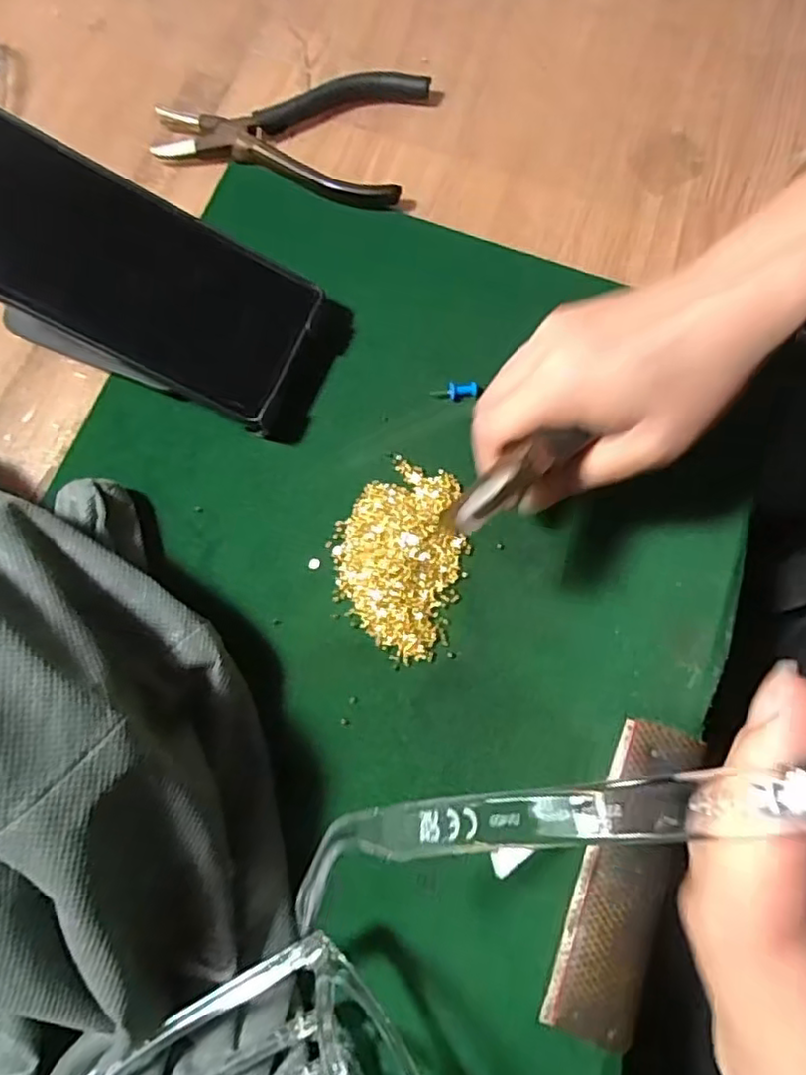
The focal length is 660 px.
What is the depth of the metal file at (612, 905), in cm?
26.0
